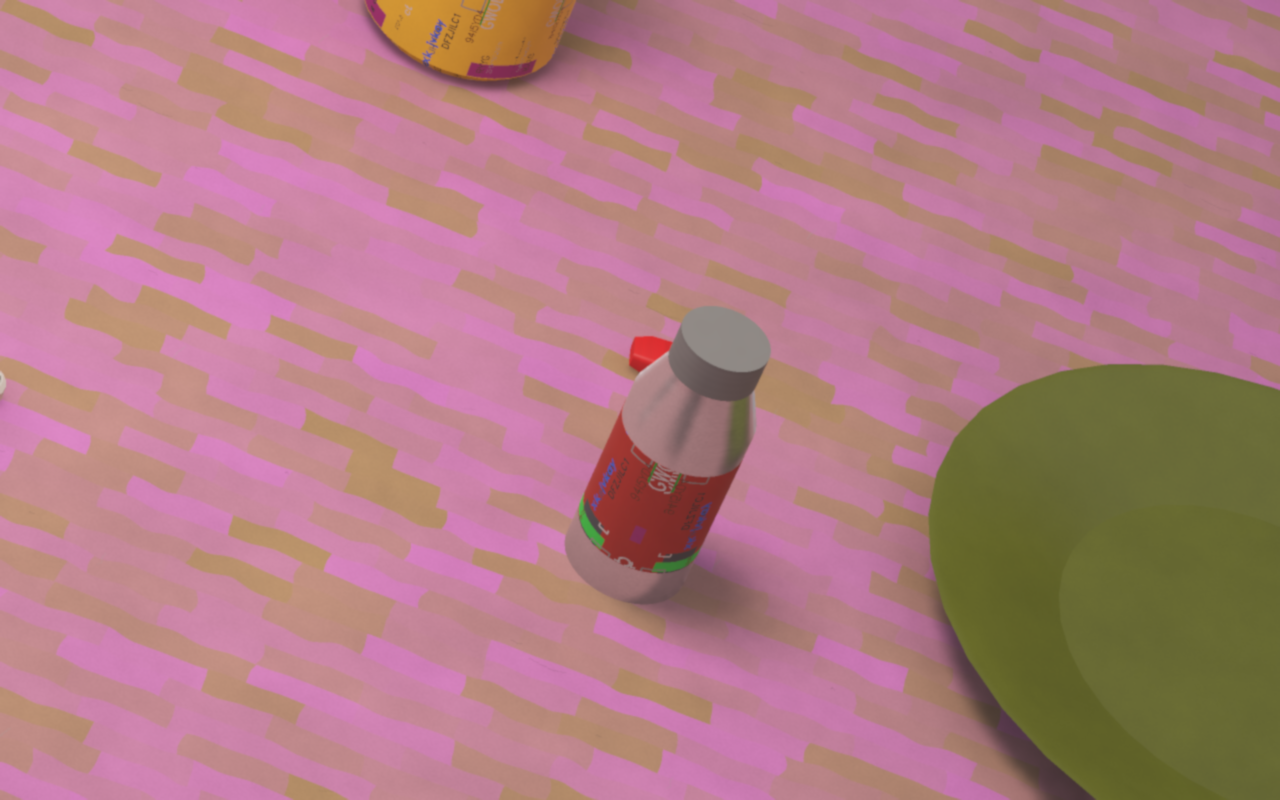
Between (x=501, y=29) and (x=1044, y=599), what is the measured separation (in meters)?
0.29

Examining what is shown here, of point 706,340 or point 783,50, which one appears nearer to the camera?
point 706,340

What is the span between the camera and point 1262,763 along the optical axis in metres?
1.50

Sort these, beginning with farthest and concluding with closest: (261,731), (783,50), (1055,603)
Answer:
(783,50), (1055,603), (261,731)

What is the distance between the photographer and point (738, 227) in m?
1.63

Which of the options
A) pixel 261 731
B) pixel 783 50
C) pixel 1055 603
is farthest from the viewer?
pixel 783 50

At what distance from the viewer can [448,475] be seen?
1481mm

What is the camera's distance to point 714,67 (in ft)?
5.56

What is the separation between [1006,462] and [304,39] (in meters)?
0.30

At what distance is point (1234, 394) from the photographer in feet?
5.32

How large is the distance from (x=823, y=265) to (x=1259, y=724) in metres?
0.24

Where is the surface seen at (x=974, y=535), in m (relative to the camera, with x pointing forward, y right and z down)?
(1.522, 0.113, 0.046)

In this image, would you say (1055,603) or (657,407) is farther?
(1055,603)

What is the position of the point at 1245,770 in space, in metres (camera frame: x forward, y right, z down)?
(1.498, 0.202, 0.124)

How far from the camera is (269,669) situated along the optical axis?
139.0 centimetres

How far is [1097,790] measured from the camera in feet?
4.73

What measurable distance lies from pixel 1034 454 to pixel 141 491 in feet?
1.07

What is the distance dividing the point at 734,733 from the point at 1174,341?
311 millimetres

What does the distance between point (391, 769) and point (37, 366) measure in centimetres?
18.9

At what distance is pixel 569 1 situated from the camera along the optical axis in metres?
1.63

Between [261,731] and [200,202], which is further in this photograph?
[200,202]

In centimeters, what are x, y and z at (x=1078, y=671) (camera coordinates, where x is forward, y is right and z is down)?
(150.7, 14.7, 9.1)

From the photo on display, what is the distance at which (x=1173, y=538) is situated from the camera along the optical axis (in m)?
1.57
